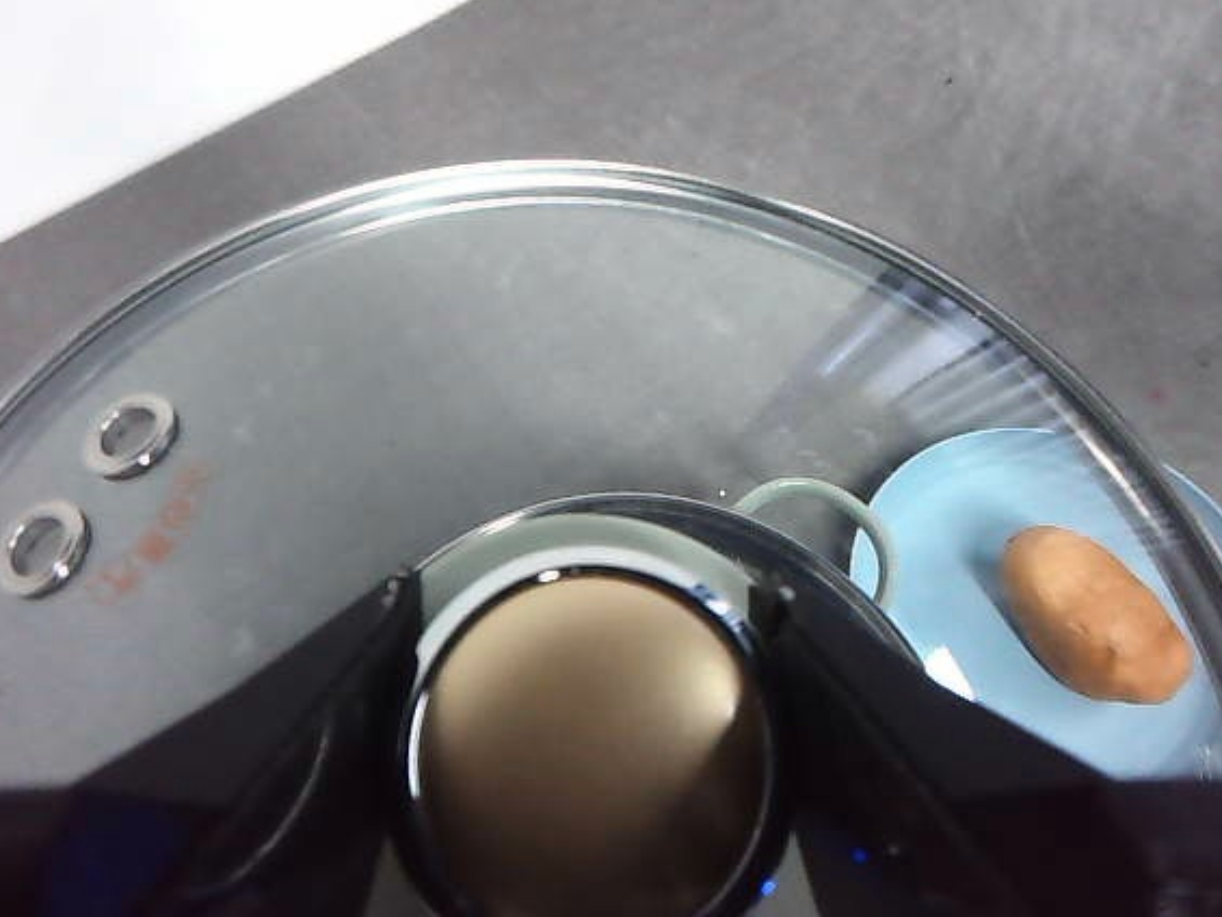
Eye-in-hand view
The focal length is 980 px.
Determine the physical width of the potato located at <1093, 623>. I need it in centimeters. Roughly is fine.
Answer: Something like 6 cm.
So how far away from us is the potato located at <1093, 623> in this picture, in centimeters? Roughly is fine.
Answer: Roughly 44 cm.
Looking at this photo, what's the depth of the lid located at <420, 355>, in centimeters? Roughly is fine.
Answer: I'd estimate 55 cm.
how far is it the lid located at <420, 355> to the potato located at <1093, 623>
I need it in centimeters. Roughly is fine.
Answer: Around 36 cm, point to point.
